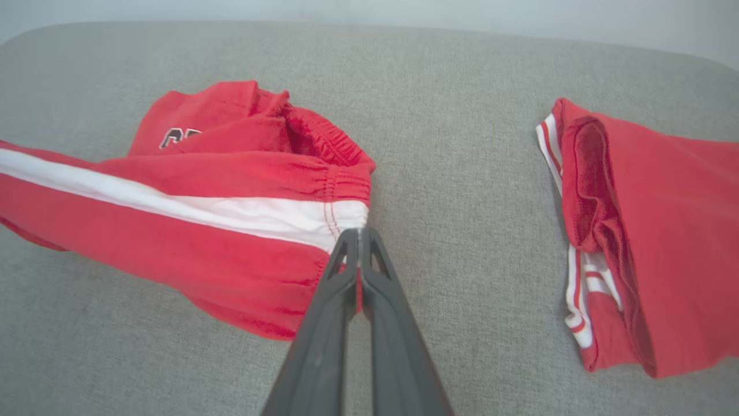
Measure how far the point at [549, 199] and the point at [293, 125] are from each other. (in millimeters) Best guess: 190 mm.
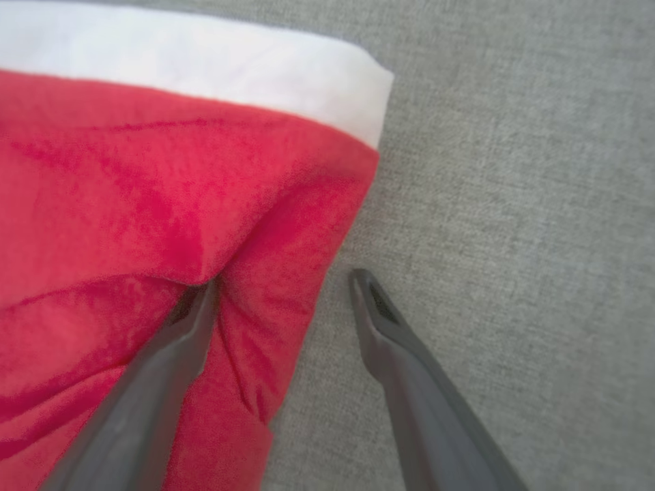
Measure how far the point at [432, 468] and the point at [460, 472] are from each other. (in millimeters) Best guess: 5 mm.
